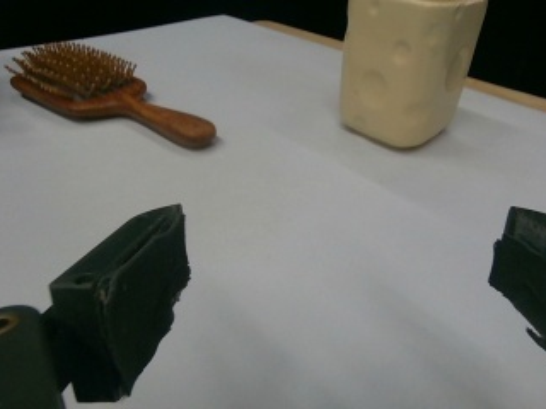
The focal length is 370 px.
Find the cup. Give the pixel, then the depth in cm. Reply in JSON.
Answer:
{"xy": [412, 63], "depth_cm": 25.0}

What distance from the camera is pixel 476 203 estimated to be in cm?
24.3

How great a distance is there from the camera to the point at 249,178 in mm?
272

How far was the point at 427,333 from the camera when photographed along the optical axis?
0.169 m

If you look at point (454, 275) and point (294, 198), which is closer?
point (454, 275)

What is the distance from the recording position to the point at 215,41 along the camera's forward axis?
54.3cm

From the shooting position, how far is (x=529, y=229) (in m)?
0.072

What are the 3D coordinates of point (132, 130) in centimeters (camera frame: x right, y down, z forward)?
(-12.2, -6.5, 33.3)

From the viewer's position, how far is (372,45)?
0.264m

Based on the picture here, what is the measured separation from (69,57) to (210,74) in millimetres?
142

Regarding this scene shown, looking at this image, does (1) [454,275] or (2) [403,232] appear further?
(2) [403,232]

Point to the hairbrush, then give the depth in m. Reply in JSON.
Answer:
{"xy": [96, 89], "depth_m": 0.345}

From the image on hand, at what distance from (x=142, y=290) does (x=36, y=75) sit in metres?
0.381

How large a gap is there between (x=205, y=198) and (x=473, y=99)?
307mm

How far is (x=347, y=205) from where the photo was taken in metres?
0.244

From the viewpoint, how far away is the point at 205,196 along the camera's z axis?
0.840 feet

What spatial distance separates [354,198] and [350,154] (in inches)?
2.32

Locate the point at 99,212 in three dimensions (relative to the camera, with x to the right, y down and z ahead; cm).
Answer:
(-11.0, 0.5, 24.6)

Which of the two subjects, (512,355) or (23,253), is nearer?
(512,355)
